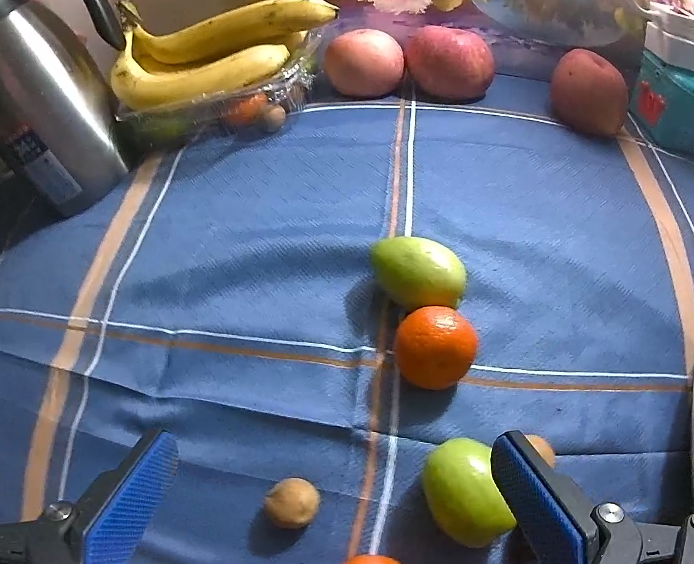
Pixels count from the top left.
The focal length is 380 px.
Q: Give me the range from the camera to pixel x=244, y=315. No need to be exact.
A: 21 cm.
Q: Give me the range from the camera to pixel x=558, y=176. No need to be exact.
A: 24 cm.
Q: Give me the range from the camera to pixel x=138, y=340. No need to be exact.
A: 21 cm.
Q: Give me the range from the camera to pixel x=325, y=22. No need to be exact.
A: 26 cm.
Q: Give me the range from the camera to pixel x=215, y=60. No need to be exact.
A: 29 cm.
Q: Give me the range from the camera to pixel x=281, y=553. No need to be exact.
A: 15 cm.
Q: Not the pixel distance, the real one: how far is pixel x=215, y=60 from pixel x=281, y=553? No need to be exact.
A: 37 cm.
Q: How far off is pixel x=113, y=28 from pixel x=138, y=340? No need to be exact.
A: 25 cm.
